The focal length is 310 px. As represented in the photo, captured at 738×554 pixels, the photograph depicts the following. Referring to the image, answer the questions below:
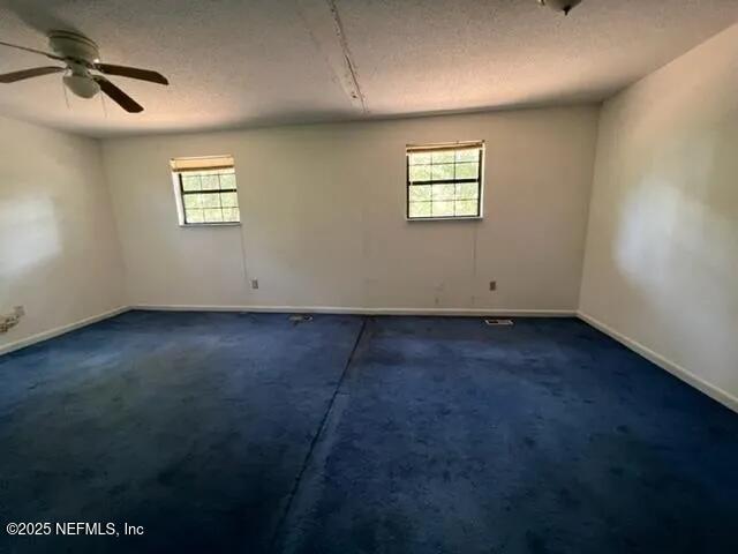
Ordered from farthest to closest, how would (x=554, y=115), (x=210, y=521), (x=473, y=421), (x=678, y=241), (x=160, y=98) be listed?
(x=554, y=115), (x=160, y=98), (x=678, y=241), (x=473, y=421), (x=210, y=521)

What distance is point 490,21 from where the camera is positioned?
1.92 meters

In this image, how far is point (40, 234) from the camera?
3.70 metres

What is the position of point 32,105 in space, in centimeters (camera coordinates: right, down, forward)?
(-329, -168, 307)

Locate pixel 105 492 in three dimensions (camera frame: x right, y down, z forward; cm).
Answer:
(-129, 105, 153)

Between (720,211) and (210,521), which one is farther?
(720,211)

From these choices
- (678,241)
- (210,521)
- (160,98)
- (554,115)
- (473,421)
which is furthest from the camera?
(554,115)

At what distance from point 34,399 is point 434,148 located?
442cm

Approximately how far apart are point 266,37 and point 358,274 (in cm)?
271

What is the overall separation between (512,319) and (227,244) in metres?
3.94

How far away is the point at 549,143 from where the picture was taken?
3631 millimetres

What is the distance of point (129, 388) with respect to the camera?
99.7 inches

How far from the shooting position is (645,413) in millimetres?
2049

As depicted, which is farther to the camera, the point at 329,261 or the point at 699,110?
the point at 329,261

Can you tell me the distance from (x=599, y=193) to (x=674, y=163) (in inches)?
40.0

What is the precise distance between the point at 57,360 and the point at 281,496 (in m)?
3.11

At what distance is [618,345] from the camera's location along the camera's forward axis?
309cm

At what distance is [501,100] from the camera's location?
3.32 metres

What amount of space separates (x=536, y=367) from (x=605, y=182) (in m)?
2.22

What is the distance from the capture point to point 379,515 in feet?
4.53

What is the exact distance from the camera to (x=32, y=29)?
1.89 meters

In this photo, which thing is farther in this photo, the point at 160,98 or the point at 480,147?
the point at 480,147

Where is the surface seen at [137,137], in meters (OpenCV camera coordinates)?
(-3.17, -1.90, 4.30)
